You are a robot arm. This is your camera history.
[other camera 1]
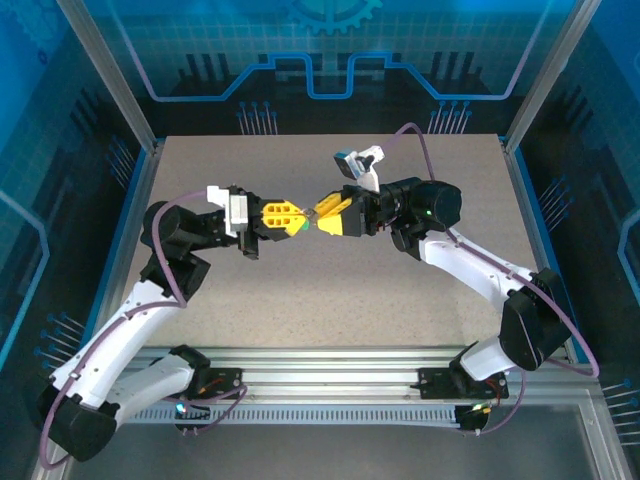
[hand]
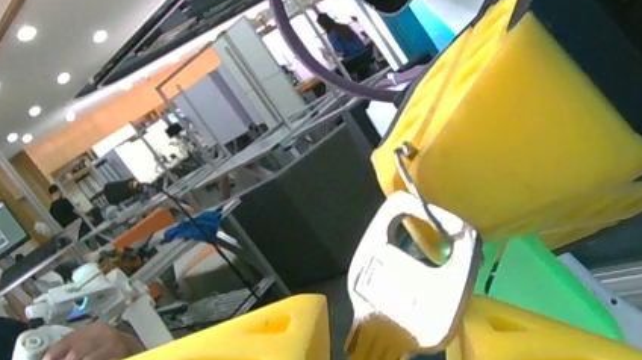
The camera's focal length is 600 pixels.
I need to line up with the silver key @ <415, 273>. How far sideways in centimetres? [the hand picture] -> 0.4 centimetres to the right
